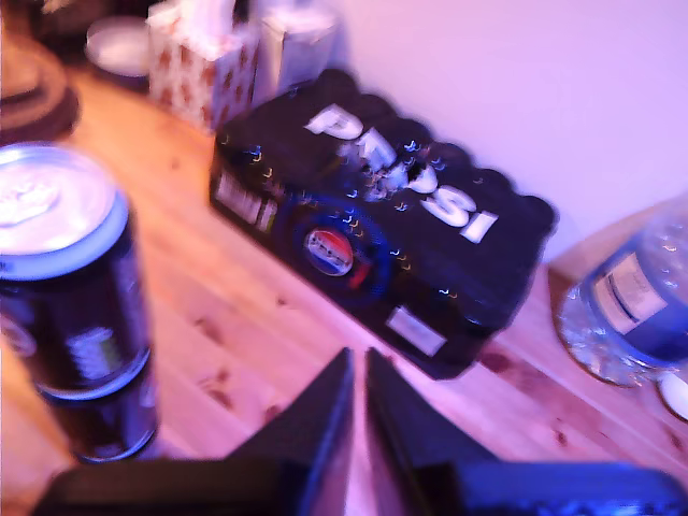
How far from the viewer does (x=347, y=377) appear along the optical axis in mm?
113

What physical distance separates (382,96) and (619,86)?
29.1 cm

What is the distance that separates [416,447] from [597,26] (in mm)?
583

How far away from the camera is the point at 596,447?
1.896ft

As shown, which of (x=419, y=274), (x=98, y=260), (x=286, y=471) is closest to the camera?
(x=286, y=471)

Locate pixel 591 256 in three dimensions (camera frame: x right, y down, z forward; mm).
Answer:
(339, -6, 690)

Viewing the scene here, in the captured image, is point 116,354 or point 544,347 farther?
point 544,347

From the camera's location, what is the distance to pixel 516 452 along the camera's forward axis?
0.547 meters

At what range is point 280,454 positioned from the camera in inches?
3.12

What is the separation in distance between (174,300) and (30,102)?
333 millimetres

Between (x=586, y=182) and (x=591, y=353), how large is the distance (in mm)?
219

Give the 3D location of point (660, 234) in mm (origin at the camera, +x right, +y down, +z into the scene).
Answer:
(335, -28, 530)

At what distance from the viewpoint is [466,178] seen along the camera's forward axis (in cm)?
62.3

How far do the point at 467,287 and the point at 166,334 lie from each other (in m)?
0.322

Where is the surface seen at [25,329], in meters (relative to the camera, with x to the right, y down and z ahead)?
(-0.129, 0.027, 0.194)

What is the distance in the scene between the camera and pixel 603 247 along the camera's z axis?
0.672 metres

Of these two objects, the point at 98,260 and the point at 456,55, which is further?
the point at 456,55

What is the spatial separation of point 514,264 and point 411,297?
131mm

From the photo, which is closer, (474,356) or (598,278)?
(474,356)

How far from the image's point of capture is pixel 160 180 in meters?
0.637

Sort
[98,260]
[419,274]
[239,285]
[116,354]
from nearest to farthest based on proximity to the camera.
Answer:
[98,260] < [116,354] < [419,274] < [239,285]

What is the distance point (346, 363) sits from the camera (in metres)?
0.119

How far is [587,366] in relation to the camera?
2.093 ft
